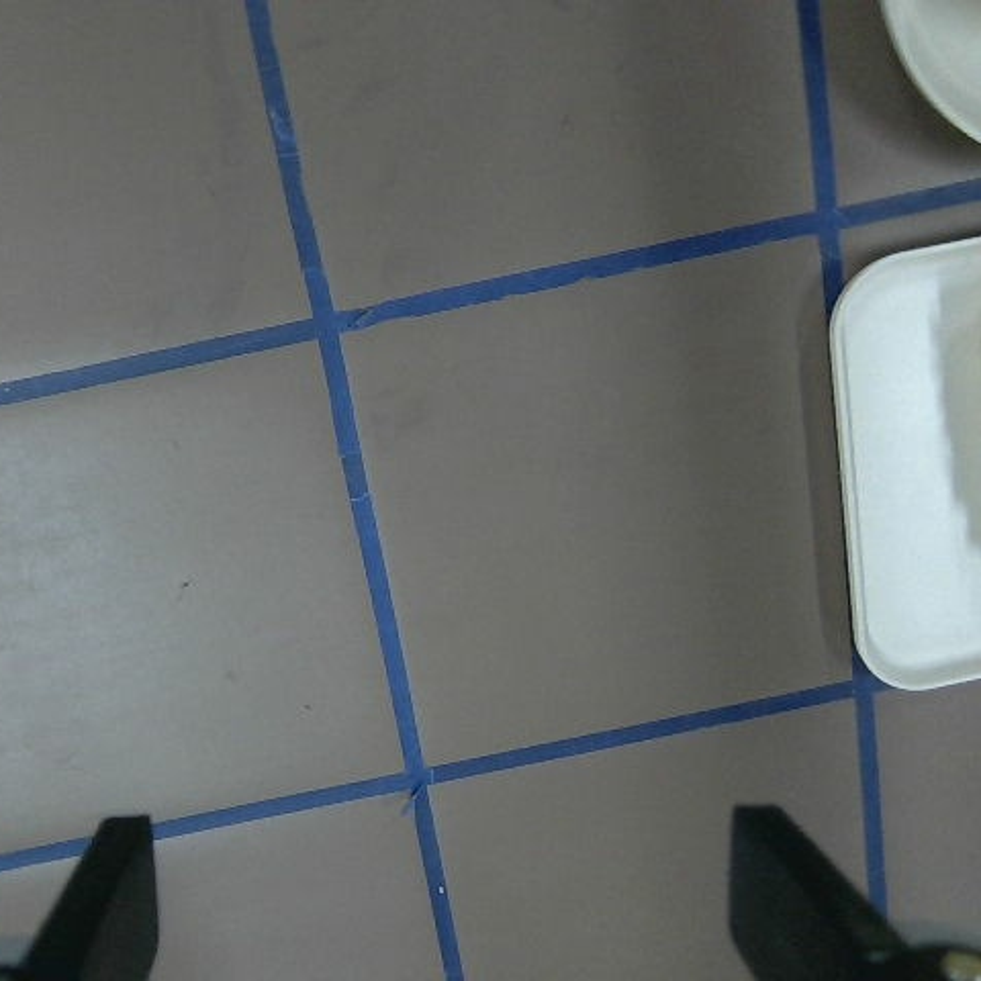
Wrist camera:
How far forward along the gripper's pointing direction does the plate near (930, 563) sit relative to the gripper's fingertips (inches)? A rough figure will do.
13 in
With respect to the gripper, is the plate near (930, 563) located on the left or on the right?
Right
